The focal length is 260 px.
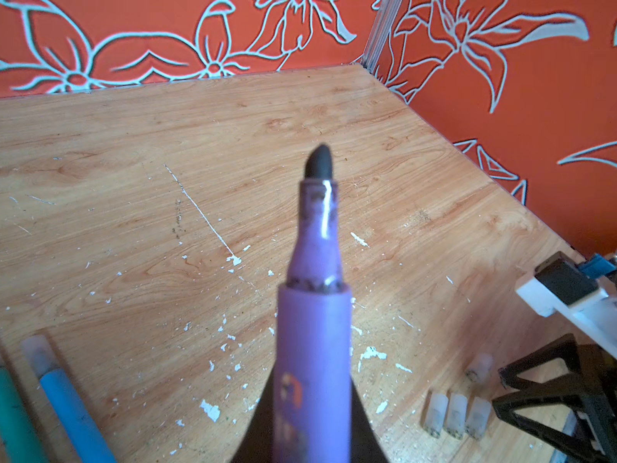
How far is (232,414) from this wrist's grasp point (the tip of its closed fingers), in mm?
186

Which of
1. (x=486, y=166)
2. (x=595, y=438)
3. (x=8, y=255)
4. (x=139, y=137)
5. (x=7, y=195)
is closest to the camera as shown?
(x=595, y=438)

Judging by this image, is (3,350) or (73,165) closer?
(3,350)

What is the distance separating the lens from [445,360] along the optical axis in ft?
1.021

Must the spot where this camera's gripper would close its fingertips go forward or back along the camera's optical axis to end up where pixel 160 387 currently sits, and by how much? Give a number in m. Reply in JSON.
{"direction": "forward", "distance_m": 0.137}

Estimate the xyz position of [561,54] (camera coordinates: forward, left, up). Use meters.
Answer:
(0.468, -0.458, 0.301)

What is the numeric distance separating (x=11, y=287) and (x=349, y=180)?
424 millimetres

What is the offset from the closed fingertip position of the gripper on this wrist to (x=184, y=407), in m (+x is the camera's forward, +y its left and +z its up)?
(0.134, 0.106, -0.095)

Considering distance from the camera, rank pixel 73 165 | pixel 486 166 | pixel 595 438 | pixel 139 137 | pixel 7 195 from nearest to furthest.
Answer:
pixel 595 438, pixel 7 195, pixel 73 165, pixel 139 137, pixel 486 166

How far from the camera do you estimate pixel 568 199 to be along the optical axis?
534mm

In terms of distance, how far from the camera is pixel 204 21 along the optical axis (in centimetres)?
45.7

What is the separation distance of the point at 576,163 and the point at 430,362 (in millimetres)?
502

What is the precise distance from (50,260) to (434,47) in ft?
2.653

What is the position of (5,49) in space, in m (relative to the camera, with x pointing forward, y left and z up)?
(0.345, 0.420, 0.236)

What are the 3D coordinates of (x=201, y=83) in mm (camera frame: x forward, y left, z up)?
(485, 205, 266)

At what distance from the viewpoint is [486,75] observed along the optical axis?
0.563 meters

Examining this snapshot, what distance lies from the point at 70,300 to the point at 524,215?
2.303 feet

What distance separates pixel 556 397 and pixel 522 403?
1.20 inches

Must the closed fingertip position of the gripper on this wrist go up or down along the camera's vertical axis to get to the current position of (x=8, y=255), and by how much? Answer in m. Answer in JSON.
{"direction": "up", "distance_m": 0.025}

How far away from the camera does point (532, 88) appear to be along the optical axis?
0.514 meters

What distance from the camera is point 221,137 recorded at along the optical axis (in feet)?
1.375

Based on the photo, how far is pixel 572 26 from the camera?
17.58 inches

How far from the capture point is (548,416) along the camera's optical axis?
30.5 centimetres

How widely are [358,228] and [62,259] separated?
0.352 m

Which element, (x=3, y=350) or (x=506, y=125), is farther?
(x=506, y=125)

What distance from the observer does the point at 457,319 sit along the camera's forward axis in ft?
1.133

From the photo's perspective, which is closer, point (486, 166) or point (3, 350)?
point (3, 350)
